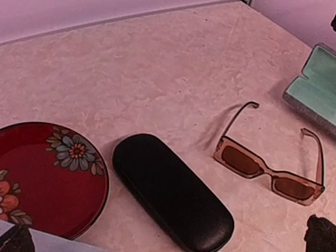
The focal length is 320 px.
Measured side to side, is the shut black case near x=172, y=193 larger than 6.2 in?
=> no
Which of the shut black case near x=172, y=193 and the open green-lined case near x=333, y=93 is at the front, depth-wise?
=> the shut black case
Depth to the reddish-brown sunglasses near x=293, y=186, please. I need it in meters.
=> 0.36 m
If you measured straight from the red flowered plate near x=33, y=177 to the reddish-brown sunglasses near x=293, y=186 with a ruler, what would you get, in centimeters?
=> 30 cm
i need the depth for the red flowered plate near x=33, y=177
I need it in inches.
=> 13 in
